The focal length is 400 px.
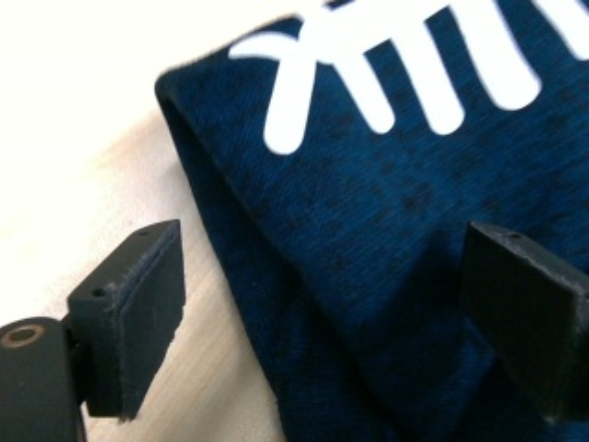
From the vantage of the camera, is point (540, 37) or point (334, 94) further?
point (540, 37)

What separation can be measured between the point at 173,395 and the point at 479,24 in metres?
0.159

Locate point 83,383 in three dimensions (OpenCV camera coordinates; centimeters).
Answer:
(-3.5, 2.7, 6.4)

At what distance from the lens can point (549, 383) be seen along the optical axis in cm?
7.2

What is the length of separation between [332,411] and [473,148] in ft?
0.297

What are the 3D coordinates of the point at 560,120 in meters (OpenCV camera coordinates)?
(0.085, -0.032, 0.129)

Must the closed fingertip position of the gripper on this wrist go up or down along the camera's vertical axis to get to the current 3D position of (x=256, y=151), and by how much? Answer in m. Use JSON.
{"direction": "up", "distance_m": 0.025}

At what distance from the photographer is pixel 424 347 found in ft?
0.327

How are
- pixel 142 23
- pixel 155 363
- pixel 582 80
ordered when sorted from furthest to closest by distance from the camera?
pixel 142 23 > pixel 582 80 > pixel 155 363

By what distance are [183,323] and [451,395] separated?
0.081m

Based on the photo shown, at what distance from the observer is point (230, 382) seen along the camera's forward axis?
125mm

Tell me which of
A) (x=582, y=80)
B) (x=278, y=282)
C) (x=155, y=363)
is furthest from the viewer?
(x=582, y=80)

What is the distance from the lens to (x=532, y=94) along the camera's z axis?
134mm

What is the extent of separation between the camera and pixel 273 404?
11.9cm

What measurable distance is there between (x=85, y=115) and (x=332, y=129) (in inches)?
3.70

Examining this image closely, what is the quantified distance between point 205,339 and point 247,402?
23 mm

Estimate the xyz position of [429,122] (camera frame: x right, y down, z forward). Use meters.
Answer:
(0.043, -0.032, 0.129)

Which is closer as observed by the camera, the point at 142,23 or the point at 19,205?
the point at 19,205

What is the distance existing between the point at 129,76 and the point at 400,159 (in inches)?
4.18

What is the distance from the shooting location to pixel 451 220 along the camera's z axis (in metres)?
0.116

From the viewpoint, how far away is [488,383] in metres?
0.099

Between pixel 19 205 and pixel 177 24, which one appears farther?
pixel 177 24

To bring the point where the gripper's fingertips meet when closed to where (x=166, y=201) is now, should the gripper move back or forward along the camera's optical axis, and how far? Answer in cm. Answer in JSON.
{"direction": "forward", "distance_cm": 2.5}

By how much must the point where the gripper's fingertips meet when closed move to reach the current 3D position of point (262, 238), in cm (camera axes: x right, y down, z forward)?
(-1.7, -0.2, 0.2)

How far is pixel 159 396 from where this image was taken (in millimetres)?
120

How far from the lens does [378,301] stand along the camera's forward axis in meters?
0.098

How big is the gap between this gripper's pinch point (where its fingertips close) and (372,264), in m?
0.019
